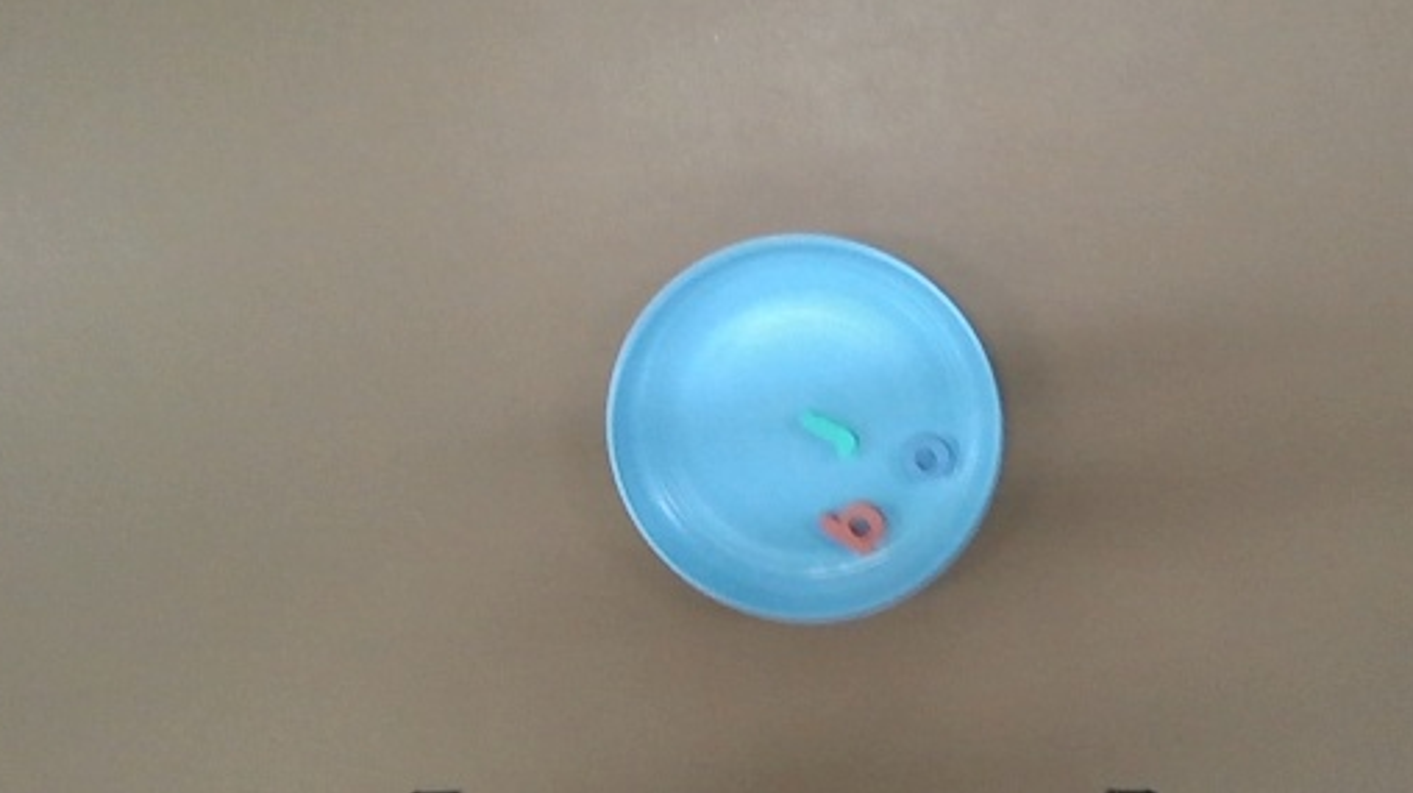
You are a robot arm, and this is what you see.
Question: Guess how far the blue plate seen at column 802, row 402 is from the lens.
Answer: 22.0 inches

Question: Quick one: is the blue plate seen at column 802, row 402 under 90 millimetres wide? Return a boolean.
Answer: false

